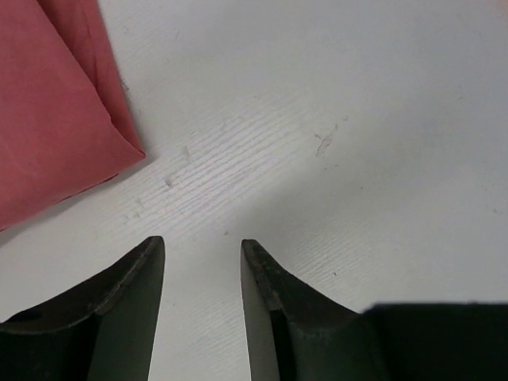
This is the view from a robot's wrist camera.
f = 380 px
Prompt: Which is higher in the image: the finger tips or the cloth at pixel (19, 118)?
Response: the cloth at pixel (19, 118)

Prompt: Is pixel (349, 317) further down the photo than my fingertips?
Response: yes

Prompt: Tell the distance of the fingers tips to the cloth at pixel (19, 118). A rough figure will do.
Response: roughly 19 centimeters

